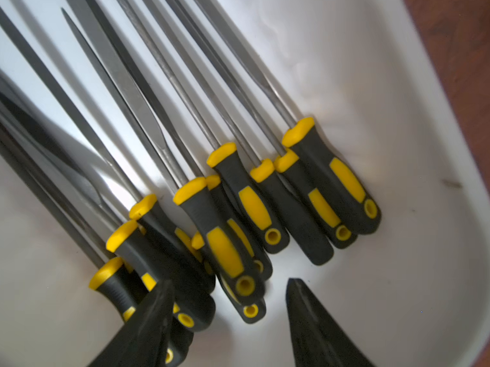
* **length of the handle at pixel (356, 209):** 0.064 meters
